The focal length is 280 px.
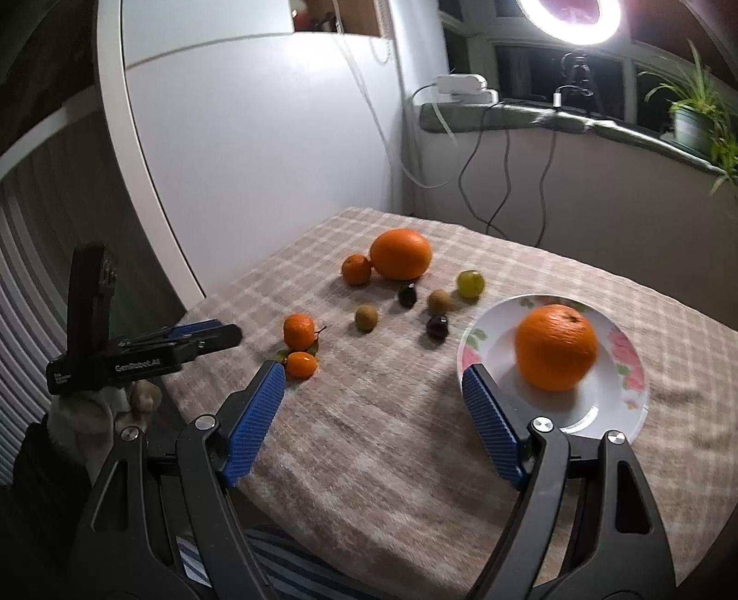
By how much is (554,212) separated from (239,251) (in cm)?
67.0

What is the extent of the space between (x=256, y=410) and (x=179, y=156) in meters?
0.407

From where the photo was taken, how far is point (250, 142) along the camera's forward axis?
0.393 meters

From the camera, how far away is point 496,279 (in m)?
0.332

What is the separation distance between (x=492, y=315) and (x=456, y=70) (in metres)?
1.272

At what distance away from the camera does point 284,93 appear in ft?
1.306

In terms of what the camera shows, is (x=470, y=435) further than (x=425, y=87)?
No

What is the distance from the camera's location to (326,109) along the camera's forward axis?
48.0 centimetres

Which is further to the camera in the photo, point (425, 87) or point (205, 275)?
point (425, 87)

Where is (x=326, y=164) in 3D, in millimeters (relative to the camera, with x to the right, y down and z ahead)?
(-89, -258, 532)

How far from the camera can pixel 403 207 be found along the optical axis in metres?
0.786

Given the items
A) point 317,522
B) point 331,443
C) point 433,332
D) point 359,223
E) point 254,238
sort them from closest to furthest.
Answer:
point 317,522 → point 331,443 → point 433,332 → point 254,238 → point 359,223

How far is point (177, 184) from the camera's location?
326mm

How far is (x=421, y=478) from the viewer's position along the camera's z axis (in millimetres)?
167

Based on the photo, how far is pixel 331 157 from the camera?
1.755 ft

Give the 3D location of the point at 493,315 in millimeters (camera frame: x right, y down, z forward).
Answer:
(114, 23, 245)

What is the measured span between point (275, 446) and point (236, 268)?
13.34 inches

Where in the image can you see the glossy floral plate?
(623, 397)
